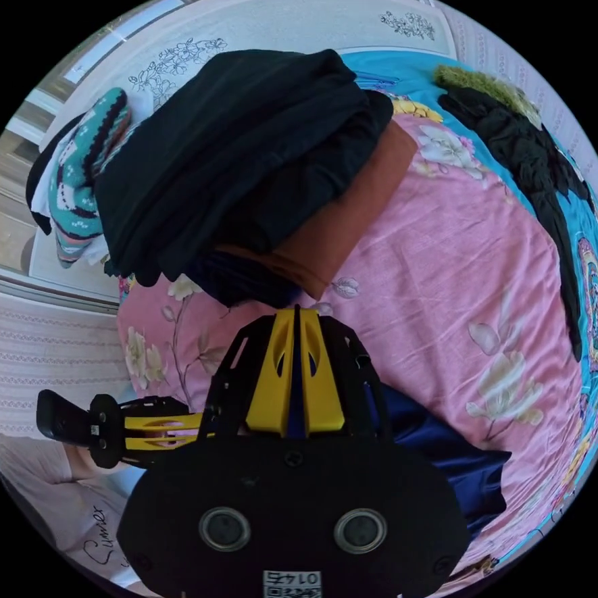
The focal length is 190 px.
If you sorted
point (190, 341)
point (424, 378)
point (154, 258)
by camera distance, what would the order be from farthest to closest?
1. point (190, 341)
2. point (424, 378)
3. point (154, 258)

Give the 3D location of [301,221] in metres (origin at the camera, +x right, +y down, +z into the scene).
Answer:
(0.002, -0.063, 0.147)

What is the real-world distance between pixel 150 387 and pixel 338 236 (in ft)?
1.336

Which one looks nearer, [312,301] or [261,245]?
[261,245]

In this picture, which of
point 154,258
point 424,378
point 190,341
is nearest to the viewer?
point 154,258

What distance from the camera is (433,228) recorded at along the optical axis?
19.0 cm

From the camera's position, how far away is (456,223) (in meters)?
0.183

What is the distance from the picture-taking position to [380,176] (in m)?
0.183

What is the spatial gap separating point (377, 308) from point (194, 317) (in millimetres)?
253

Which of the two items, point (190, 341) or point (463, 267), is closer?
point (463, 267)

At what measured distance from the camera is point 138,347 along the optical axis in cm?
29.7

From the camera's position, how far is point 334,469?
38mm

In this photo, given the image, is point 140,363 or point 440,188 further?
point 140,363

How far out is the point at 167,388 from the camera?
0.255 meters

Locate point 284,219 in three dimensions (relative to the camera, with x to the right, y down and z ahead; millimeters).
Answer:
(-11, -59, 136)

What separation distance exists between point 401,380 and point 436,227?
18.5 cm

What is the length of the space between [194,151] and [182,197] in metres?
0.033

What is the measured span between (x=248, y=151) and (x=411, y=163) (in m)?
0.247

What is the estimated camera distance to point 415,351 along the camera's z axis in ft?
0.572

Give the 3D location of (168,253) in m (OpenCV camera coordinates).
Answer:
(-0.106, -0.038, 0.132)

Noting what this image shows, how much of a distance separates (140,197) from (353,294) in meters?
0.219

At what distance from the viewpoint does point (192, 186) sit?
10.7 centimetres

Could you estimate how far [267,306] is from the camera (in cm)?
23.8
